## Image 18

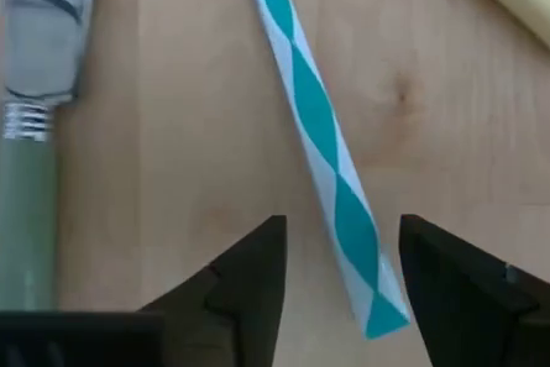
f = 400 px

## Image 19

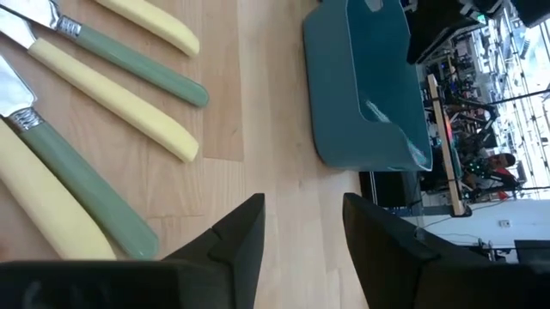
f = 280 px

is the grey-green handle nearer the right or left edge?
left

